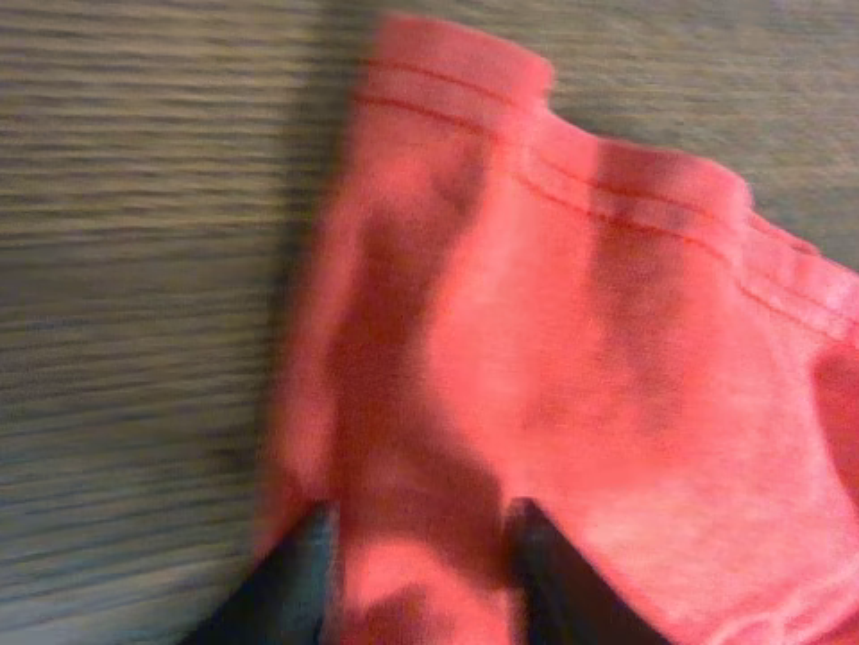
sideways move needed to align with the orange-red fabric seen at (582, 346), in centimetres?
right: 3.1cm

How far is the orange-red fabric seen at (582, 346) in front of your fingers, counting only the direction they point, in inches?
1.2in

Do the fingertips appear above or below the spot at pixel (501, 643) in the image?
above

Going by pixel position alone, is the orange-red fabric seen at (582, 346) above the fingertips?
yes

